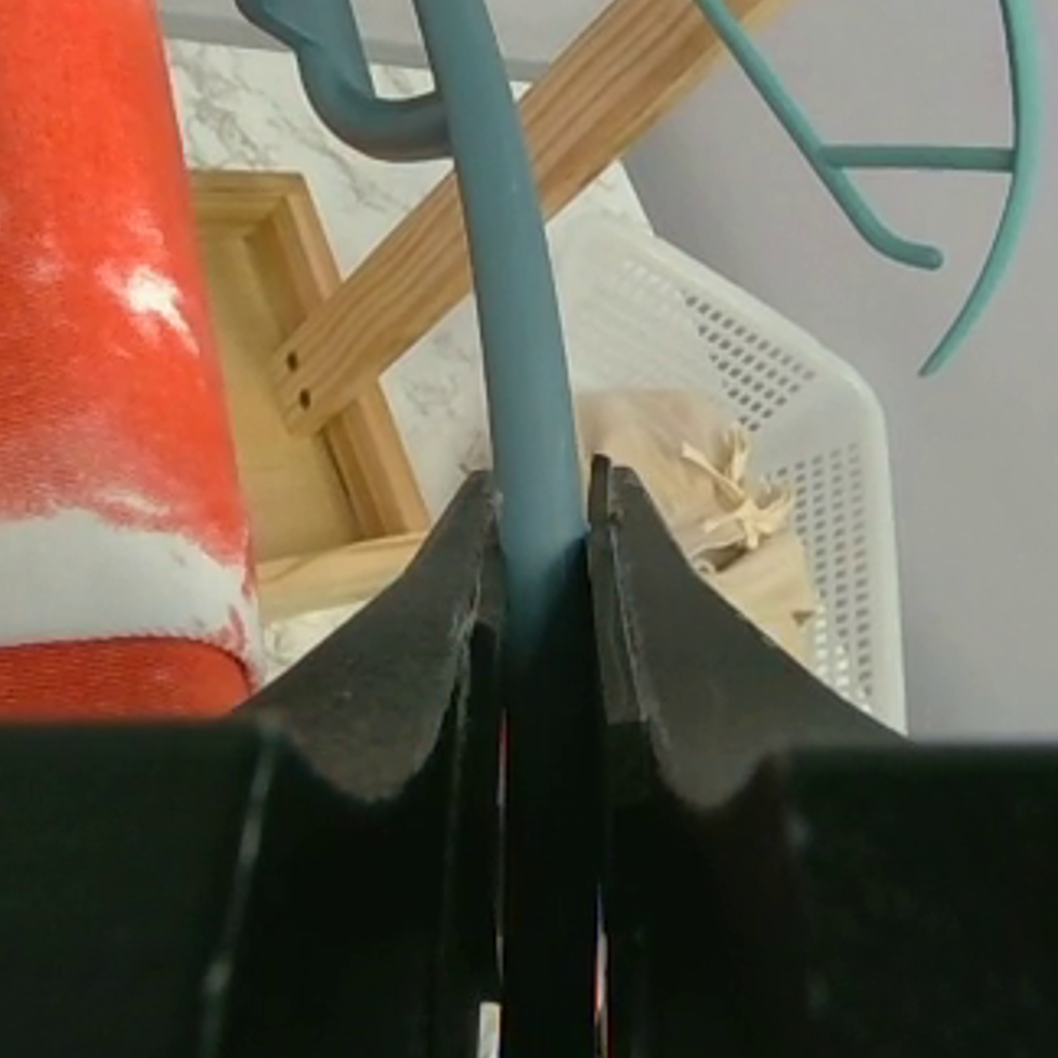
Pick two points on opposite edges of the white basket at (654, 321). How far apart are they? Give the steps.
True size ≈ 29.3 cm
Edge pixels: (585, 224), (897, 594)
Apparent size = √((897 − 585)² + (594 − 224)²) = 484 px
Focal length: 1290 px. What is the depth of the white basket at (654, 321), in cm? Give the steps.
Distance = focal length × true size / apparent size = 1290 × 29.3 / 484 = 78.1 cm
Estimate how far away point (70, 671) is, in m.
0.162
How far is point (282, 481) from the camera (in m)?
0.672
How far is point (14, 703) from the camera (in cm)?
15.9
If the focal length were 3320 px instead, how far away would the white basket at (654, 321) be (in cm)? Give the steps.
Distance = focal length × true size / apparent size = 3320 × 29.3 / 484 = 201.0 cm
